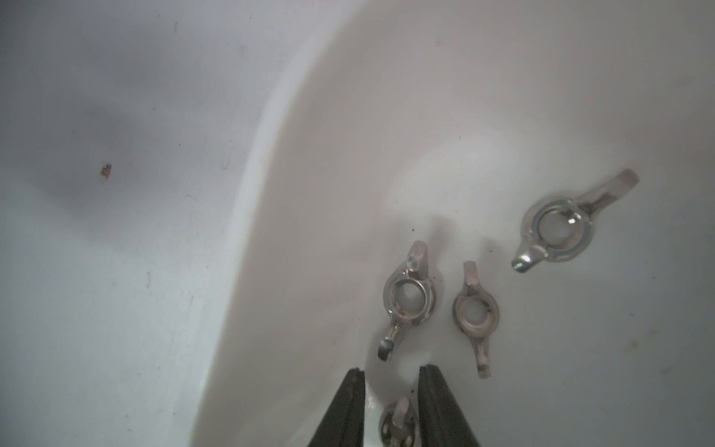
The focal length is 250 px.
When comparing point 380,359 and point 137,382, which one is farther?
point 137,382

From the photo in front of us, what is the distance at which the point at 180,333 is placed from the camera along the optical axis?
11.6 cm

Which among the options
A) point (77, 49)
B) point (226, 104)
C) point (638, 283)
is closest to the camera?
point (638, 283)

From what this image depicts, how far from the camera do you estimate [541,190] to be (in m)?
0.088

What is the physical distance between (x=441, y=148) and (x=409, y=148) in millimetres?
12

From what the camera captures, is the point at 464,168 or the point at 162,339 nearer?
the point at 464,168

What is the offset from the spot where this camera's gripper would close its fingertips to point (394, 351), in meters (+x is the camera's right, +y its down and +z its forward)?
(0.007, -0.007, 0.001)

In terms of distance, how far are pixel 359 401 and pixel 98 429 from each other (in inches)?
5.99

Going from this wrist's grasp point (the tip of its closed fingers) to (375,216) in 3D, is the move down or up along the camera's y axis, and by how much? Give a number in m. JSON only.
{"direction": "up", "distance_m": 0.055}

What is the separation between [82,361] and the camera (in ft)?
0.440

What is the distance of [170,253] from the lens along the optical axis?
0.395ft

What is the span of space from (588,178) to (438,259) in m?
0.056

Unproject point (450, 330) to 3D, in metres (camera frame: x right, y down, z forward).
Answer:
(0.031, 0.035, 0.092)

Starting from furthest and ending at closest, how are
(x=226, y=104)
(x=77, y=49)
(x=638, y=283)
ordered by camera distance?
1. (x=77, y=49)
2. (x=226, y=104)
3. (x=638, y=283)

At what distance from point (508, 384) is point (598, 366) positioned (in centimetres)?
2.9

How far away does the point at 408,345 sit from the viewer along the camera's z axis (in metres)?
0.094

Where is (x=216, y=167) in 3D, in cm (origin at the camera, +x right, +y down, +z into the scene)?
(-6.9, -2.7, 11.6)

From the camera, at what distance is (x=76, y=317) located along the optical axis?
5.40 inches

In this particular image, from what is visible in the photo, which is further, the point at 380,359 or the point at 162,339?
the point at 162,339

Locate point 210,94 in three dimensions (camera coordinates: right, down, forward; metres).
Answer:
(-0.074, -0.061, 0.121)

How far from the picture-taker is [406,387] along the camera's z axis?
0.306 ft

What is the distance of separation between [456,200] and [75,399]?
8.53 inches

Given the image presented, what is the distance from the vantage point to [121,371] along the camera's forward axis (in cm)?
12.5

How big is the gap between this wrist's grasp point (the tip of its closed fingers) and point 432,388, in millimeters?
24

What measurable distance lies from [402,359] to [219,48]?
15.7 centimetres

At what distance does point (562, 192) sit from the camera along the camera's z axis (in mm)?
86

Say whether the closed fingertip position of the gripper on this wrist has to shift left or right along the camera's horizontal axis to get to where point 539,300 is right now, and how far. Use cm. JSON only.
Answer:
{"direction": "right", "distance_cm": 5.6}
